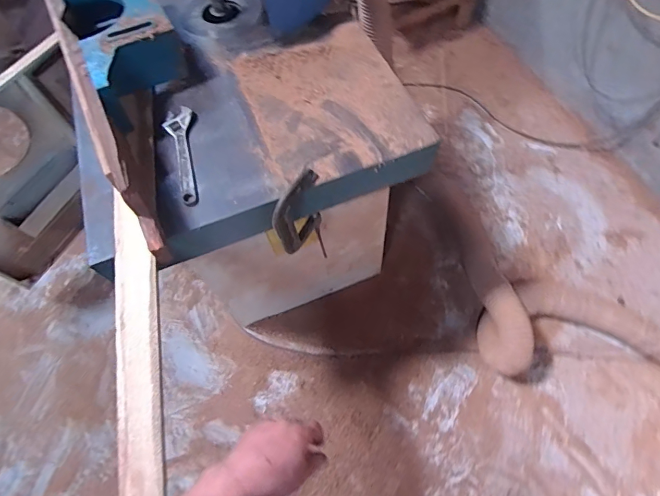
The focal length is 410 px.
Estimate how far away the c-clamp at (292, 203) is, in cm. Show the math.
Edges: (313, 170), (323, 256)
Actual span across the line of sight: about 18.4 cm
Span in the image = sqrt((323 - 313)^2 + (256 - 170)^2) = 87 px
Depth = focal length * actual span / span in the image = 410 * 18.4 / 87 = 86.7 cm
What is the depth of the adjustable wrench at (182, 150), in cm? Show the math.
Edges: (180, 106), (184, 204)
Actual span across the line of sight: about 19.1 cm
Span in the image = sqrt((184 - 180)^2 + (204 - 106)^2) = 98 px
Depth = focal length * actual span / span in the image = 410 * 19.1 / 98 = 79.9 cm
